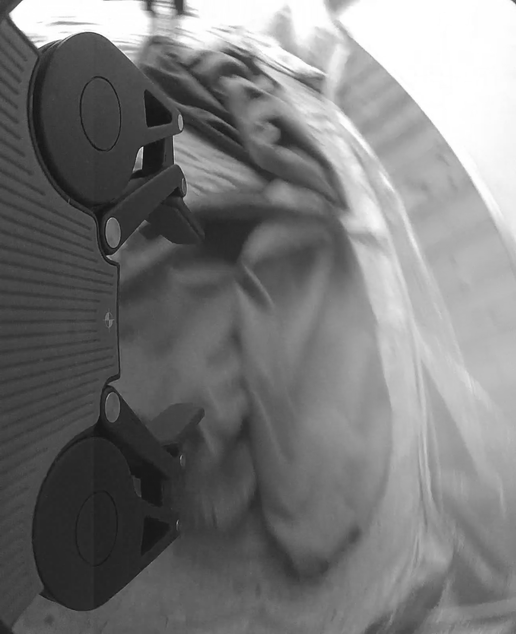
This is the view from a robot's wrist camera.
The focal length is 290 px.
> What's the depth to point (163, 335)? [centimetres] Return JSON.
{"value_cm": 21.1}
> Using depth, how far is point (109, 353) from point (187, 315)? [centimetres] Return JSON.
{"value_cm": 17.0}
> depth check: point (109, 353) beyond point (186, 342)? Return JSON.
{"value": false}
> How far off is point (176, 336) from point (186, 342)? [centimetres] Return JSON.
{"value_cm": 0.9}
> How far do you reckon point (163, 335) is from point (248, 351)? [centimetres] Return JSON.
{"value_cm": 7.5}
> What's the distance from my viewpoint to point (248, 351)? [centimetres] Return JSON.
{"value_cm": 25.0}
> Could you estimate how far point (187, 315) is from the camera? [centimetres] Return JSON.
{"value_cm": 22.7}
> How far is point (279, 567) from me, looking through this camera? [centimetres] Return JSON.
{"value_cm": 19.4}
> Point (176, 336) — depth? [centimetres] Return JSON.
{"value_cm": 21.6}
